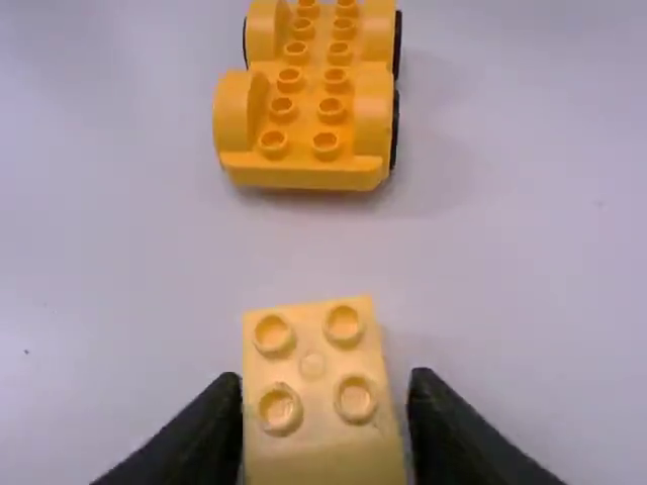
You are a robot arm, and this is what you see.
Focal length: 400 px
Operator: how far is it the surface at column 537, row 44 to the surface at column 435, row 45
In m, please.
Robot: The estimated distance from the surface at column 435, row 45 to the surface at column 537, row 44 is 0.045 m.
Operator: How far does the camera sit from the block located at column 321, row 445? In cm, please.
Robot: Relative to the camera, the block located at column 321, row 445 sits at a depth of 7.9 cm.
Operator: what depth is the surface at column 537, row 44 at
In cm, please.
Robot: The distance from the camera to the surface at column 537, row 44 is 17.8 cm.
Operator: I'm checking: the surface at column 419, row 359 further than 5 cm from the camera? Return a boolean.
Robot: True
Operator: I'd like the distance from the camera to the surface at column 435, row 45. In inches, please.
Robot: In camera coordinates, the surface at column 435, row 45 has a depth of 7.2 in.
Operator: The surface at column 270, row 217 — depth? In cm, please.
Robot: The depth of the surface at column 270, row 217 is 13.6 cm.
